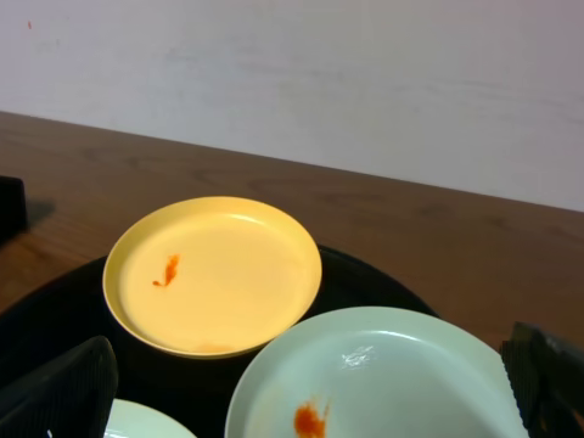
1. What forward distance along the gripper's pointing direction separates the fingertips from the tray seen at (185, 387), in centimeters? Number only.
12.6
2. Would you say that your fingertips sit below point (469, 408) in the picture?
no
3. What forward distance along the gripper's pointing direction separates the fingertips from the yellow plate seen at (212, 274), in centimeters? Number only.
22.8
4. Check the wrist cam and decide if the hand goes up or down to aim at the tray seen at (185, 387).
down
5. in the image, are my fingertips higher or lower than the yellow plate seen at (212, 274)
lower
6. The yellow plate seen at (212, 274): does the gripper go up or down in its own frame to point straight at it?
down
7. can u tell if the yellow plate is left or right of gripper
left
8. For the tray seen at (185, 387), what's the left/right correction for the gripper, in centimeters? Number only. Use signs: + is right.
-8.0
